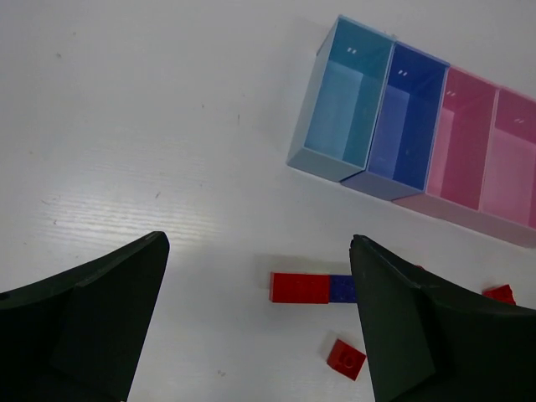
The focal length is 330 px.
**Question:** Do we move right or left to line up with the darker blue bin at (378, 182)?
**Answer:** right

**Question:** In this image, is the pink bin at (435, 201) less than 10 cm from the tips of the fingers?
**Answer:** No.

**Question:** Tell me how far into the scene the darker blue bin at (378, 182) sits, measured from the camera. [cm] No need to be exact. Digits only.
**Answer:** 38

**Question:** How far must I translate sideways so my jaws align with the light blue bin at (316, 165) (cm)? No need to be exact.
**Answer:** right by 6

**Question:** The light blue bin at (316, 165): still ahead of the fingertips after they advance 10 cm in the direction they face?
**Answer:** Yes.

